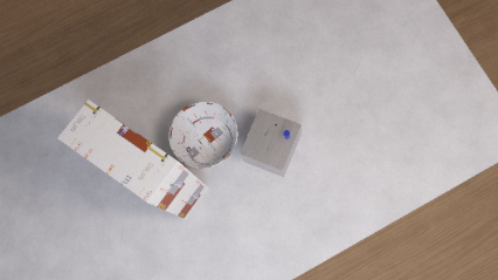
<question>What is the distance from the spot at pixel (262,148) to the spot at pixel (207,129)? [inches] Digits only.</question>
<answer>5.5</answer>
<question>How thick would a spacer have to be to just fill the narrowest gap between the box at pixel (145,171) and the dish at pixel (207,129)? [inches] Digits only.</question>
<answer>0.4</answer>
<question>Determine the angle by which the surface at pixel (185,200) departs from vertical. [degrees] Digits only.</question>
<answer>0</answer>
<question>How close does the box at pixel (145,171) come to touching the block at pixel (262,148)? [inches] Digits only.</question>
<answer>3.3</answer>
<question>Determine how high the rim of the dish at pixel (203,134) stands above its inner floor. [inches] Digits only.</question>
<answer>1.9</answer>
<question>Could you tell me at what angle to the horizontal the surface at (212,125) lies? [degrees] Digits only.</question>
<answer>2</answer>
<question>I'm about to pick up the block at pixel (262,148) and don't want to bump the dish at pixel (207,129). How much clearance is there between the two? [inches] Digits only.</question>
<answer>0.7</answer>
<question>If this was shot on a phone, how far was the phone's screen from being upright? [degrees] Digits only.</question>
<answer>74</answer>
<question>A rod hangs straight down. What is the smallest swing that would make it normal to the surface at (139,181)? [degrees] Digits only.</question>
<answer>0</answer>
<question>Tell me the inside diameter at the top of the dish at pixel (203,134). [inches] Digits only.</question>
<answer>4.9</answer>
